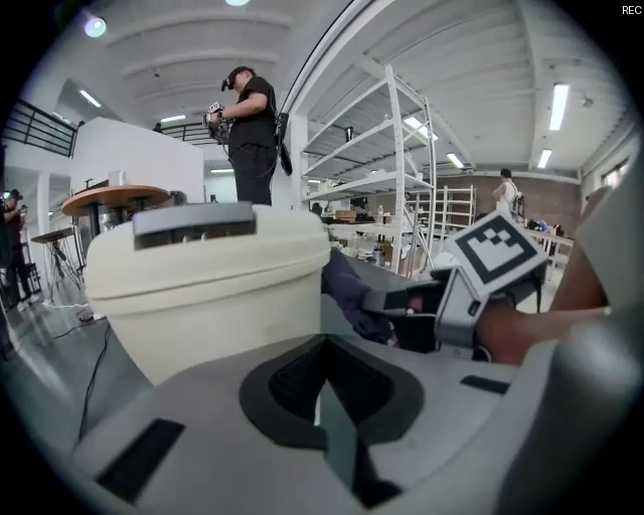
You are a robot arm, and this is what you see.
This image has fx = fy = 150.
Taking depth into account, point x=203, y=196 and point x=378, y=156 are 3.24 m apart.
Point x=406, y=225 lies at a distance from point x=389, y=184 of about 0.43 m.
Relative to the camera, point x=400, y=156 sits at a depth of 0.87 m.
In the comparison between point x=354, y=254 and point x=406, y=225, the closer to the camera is point x=406, y=225.
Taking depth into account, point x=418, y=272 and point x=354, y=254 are 0.77 m apart.
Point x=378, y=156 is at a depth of 1.58 m.
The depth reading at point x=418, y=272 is 1.38 m.
